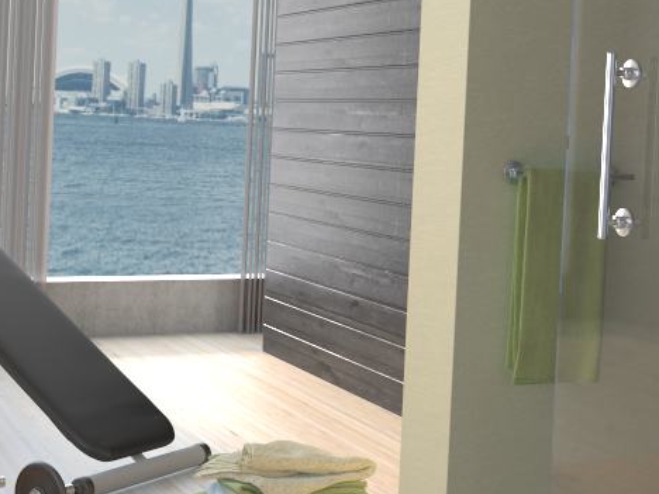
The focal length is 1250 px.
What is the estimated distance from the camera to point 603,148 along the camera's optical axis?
1.95 metres

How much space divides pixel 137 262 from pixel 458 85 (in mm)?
33814

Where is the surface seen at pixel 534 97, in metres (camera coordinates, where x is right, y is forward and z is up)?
(0.41, 2.45, 0.30)

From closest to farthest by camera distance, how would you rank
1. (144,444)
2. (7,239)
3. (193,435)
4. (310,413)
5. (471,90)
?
(471,90)
(144,444)
(193,435)
(310,413)
(7,239)

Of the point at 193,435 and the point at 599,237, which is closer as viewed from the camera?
the point at 599,237

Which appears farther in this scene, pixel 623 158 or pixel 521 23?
pixel 521 23

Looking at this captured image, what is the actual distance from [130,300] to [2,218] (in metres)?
0.72

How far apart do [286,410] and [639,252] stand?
2791mm

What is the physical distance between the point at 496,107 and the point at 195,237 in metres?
33.3

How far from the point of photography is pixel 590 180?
2.06m

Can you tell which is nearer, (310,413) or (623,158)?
(623,158)

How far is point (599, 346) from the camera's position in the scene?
2.05 metres

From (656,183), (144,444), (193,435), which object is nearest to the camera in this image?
(656,183)

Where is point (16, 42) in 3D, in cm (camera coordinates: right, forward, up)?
(-137, 564, 91)

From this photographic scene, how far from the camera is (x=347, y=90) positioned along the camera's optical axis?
16.3 feet

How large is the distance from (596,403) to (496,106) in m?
0.66

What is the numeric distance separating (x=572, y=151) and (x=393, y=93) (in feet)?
8.26

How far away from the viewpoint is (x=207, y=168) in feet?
116

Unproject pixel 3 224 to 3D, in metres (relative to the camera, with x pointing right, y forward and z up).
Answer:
(-1.43, 5.71, 0.11)

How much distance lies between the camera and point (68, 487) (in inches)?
127

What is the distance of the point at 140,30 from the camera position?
3517 cm

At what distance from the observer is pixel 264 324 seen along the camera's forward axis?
5767mm

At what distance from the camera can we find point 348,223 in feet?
16.2
